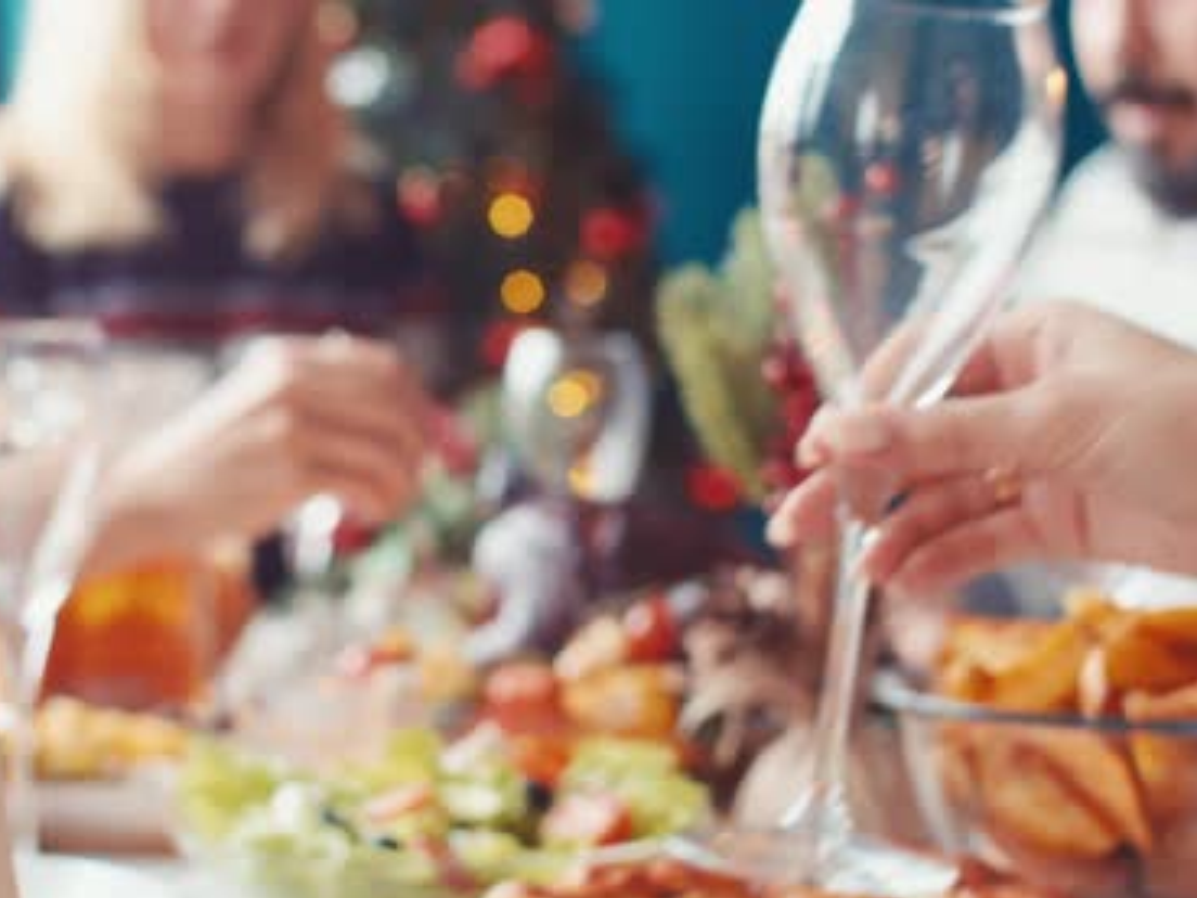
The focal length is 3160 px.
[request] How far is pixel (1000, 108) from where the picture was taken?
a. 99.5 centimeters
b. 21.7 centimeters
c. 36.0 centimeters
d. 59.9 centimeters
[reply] a.
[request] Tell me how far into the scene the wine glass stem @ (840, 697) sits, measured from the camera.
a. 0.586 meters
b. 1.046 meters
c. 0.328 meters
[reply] b.
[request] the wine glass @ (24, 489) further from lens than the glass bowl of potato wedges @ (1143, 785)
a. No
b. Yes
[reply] b.
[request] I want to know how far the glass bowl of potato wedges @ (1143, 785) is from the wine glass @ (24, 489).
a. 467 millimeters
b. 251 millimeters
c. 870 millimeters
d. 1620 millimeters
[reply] a.
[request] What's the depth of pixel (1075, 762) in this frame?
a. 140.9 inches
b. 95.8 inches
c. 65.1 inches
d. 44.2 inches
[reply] d.
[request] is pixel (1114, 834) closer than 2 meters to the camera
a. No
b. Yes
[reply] b.
